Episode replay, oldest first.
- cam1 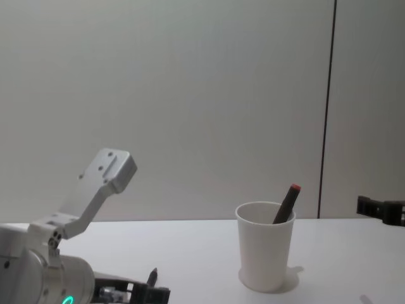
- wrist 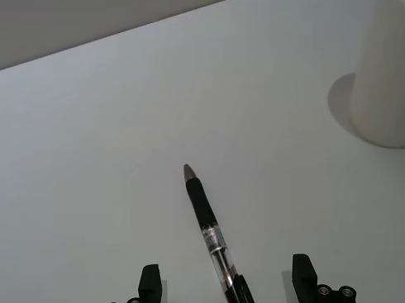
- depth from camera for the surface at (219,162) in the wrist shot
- 26.8cm, roughly.
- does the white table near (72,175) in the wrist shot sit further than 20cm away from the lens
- yes
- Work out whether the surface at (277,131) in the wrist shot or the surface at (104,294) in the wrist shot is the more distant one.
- The surface at (277,131) in the wrist shot is further away.
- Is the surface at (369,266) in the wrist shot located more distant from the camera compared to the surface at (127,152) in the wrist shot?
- no
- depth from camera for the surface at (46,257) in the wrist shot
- Estimated at 22.3cm.
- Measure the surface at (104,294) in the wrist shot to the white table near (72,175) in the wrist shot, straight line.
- Straight line: 10.0cm.
